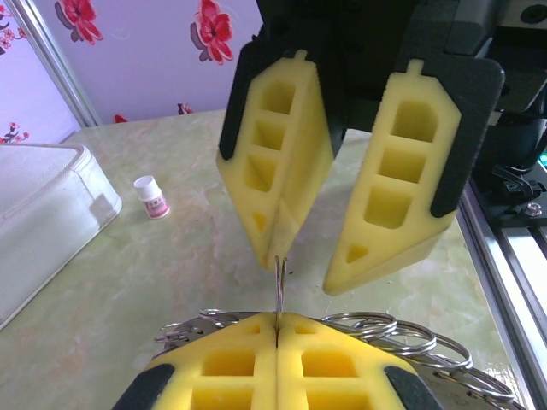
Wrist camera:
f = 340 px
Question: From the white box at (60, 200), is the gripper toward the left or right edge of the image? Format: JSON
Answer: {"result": "right"}

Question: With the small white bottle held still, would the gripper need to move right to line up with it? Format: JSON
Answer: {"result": false}

